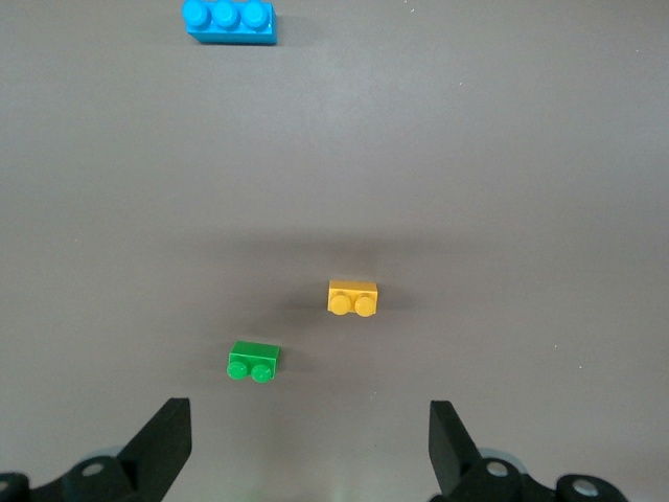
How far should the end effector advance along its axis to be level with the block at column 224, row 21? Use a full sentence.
Depth-wise, along the approach, the block at column 224, row 21 lies in front of the fingers by 29 centimetres.
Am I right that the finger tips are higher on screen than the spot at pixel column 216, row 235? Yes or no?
No.
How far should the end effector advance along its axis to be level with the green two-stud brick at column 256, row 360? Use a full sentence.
Depth-wise, along the approach, the green two-stud brick at column 256, row 360 lies in front of the fingers by 36 centimetres.
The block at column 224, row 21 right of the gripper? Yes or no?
no
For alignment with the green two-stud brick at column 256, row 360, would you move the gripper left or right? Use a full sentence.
Measured against the claw, the green two-stud brick at column 256, row 360 lies left.
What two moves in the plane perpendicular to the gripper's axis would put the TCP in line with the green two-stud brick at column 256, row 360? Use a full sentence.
Aligning the claw with the green two-stud brick at column 256, row 360 in gripper coordinates takes 10 centimetres left and 11 centimetres down.
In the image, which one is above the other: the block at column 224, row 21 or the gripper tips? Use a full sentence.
In the image, the block at column 224, row 21 is above the gripper tips.
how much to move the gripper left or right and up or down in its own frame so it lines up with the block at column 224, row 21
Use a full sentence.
To line the gripper up with the block at column 224, row 21 in its own frame, it should move 11 centimetres left and 29 centimetres up.
